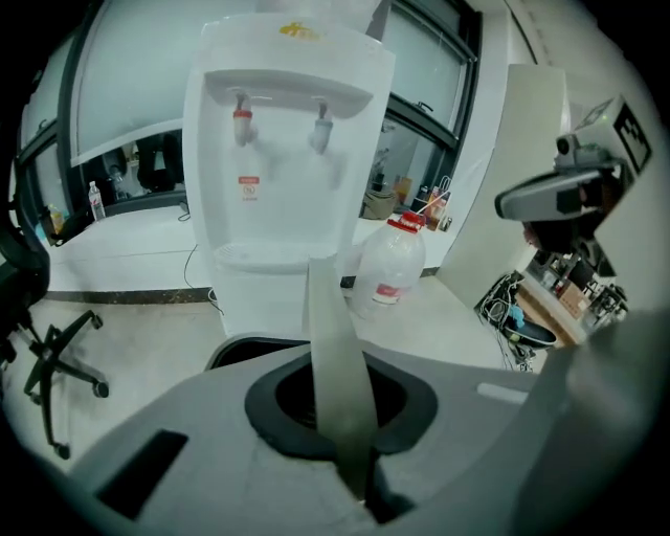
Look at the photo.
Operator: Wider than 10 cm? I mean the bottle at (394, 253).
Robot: Yes
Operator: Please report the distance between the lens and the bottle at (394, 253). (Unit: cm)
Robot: 54.7 cm
